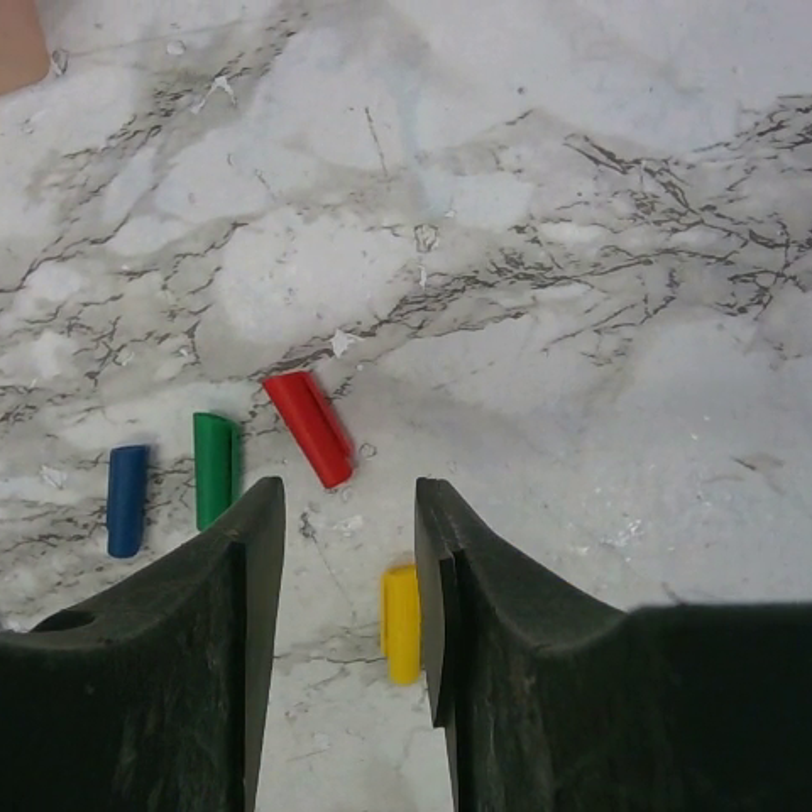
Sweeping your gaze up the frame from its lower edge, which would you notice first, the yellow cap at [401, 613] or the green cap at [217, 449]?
The yellow cap
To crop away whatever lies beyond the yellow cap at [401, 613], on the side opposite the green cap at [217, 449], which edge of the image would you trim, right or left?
Right
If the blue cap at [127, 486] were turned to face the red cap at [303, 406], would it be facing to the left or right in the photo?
Right
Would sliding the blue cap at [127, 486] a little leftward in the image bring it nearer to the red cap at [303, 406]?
No
